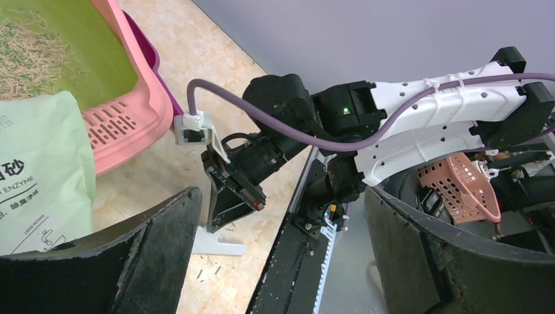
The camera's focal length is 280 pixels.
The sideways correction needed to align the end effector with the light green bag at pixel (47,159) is 0.189 m to the left.
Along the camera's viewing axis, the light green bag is 0.224 m out.
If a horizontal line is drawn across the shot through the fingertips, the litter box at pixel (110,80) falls above it.
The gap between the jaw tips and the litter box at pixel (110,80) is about 0.417 m.
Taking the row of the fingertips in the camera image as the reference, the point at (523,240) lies below it.
